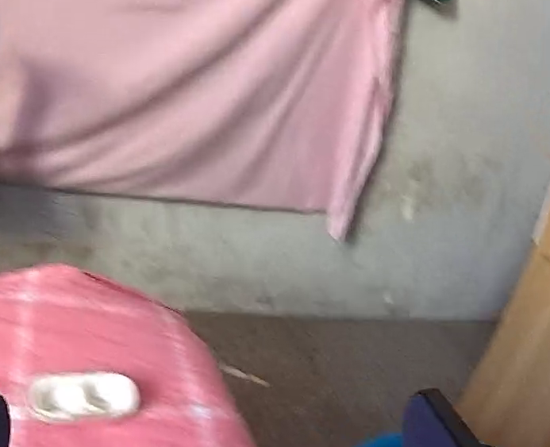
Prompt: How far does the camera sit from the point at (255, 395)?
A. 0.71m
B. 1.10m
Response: B

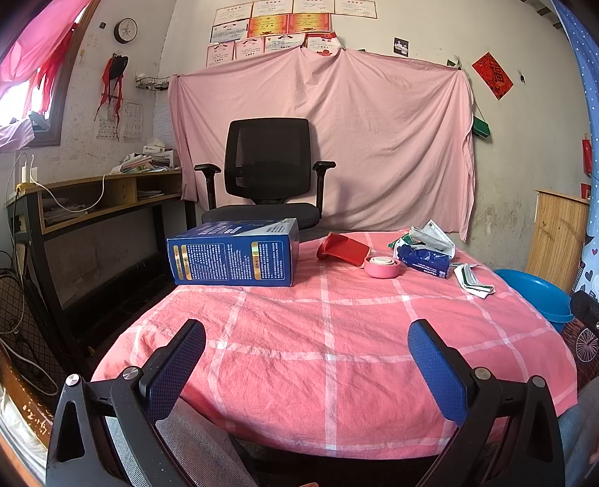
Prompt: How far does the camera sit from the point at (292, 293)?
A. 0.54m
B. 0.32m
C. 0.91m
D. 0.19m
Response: B

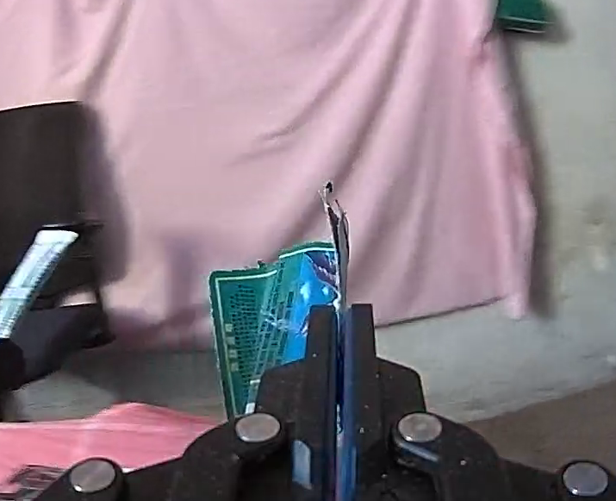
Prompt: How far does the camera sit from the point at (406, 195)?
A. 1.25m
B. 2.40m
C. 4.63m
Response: A

